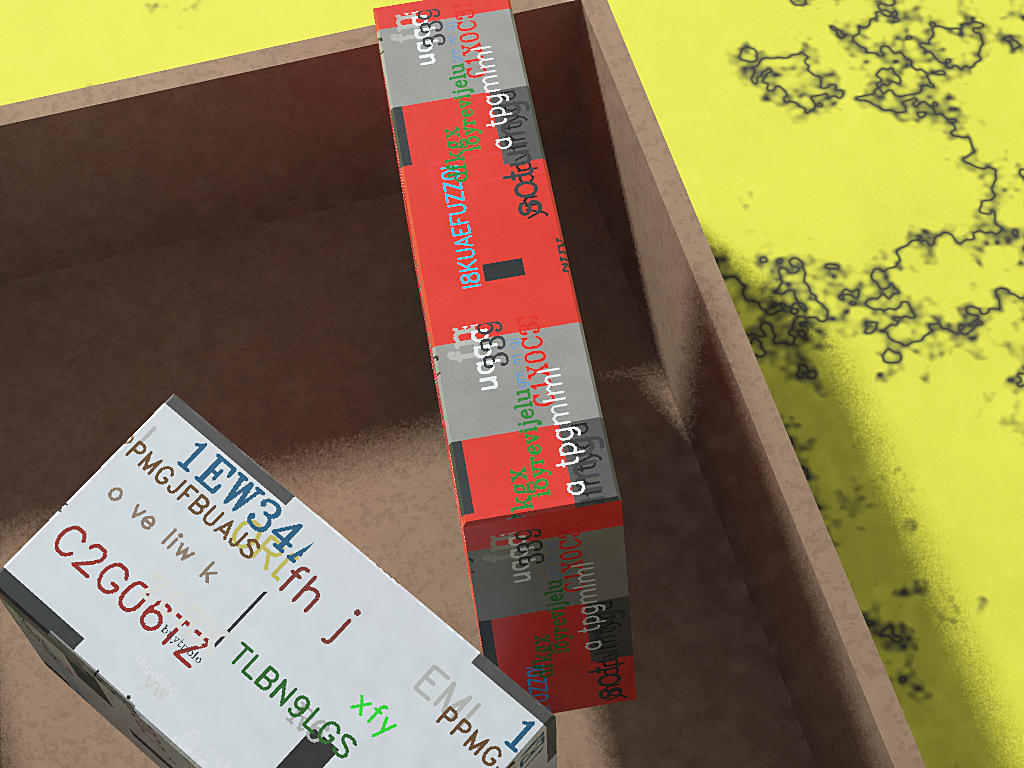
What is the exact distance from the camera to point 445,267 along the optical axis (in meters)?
0.663

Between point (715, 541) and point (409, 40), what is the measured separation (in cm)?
17.3

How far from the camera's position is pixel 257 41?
2.901 ft

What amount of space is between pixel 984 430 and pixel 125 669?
0.293 meters

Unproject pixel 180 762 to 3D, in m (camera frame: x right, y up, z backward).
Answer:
(-0.080, -0.091, -0.637)

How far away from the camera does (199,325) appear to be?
32.08 inches

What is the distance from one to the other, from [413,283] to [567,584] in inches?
8.10

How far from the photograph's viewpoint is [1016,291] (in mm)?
824

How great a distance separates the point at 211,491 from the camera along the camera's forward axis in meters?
0.641

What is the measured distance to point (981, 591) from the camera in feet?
2.506

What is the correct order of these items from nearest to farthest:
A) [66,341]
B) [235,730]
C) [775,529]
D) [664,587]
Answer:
[235,730] → [775,529] → [664,587] → [66,341]

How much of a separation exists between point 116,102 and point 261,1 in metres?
0.134

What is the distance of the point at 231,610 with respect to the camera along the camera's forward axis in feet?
2.067

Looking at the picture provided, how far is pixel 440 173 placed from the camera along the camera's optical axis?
0.683m

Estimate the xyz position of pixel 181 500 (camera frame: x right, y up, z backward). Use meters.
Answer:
(-0.080, -0.028, -0.640)

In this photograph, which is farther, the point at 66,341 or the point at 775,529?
the point at 66,341

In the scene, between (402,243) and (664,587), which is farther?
(402,243)
